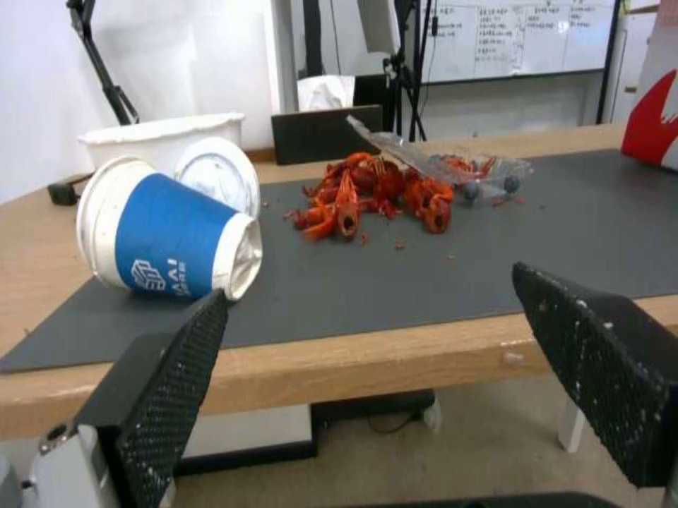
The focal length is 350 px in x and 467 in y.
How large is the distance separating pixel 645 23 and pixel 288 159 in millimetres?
3008

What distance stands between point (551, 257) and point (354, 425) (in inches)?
39.80

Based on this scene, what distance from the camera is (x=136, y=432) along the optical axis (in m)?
0.07

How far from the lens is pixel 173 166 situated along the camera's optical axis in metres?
0.44

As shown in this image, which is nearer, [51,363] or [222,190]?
[51,363]

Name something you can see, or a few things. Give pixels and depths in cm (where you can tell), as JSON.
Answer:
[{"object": "tipped blue cup", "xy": [167, 236], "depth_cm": 26.5}, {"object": "scraps", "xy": [374, 194]}]

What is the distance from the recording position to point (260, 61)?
2.383 ft

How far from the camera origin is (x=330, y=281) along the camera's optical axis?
30.1cm

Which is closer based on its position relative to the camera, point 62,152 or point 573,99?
point 62,152

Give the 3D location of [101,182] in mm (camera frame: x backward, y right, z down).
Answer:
(-273, -190, -45)

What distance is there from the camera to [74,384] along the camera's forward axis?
219 millimetres

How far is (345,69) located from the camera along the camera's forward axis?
257.3 centimetres

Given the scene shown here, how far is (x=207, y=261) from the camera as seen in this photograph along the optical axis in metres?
0.26

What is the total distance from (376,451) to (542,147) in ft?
2.69

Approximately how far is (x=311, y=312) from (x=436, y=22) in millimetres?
2512

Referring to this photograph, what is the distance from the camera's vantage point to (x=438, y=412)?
3.841 ft

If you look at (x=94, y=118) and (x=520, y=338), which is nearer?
(x=520, y=338)

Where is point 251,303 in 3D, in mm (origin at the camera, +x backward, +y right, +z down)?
(-282, -71, 28)
